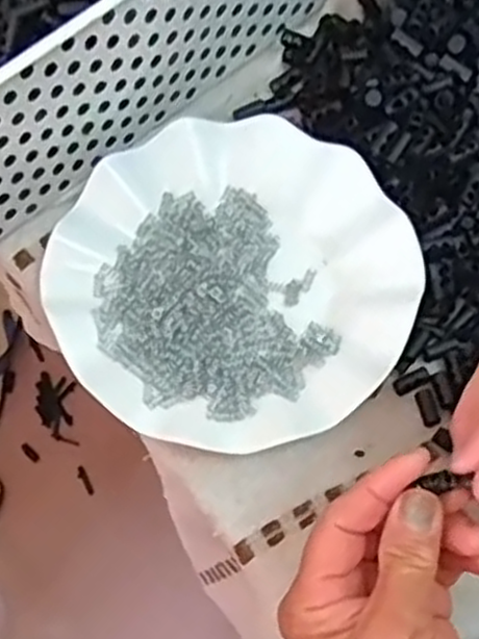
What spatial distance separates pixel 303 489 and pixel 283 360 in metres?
0.067

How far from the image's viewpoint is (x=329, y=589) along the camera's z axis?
0.308m

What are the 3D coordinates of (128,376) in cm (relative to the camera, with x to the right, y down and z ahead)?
(-5.5, 2.9, 39.7)

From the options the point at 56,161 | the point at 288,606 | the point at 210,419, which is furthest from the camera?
the point at 56,161

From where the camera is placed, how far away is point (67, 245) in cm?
42.4

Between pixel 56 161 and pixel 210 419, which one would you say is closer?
pixel 210 419

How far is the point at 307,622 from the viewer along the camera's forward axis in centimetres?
30.6

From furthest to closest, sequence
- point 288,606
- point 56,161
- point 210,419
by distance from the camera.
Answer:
1. point 56,161
2. point 210,419
3. point 288,606

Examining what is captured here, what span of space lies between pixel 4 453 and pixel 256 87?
566mm

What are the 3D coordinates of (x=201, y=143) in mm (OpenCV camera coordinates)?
(-21, -94, 453)

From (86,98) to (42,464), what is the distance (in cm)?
57.1

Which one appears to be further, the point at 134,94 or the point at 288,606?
the point at 134,94

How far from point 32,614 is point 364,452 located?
590mm

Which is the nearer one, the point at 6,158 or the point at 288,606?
the point at 288,606

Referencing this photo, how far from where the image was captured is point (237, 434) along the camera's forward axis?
0.380 m

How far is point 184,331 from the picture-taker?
0.412 meters

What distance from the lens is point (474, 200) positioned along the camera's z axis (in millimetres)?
429

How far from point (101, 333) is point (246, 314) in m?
0.075

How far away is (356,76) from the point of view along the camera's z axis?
18.09 inches

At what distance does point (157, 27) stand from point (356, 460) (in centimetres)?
23.0

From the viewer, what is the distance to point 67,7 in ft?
1.405

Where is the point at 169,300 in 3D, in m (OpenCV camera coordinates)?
(-0.036, -0.009, 0.419)

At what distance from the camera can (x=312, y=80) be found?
468 mm
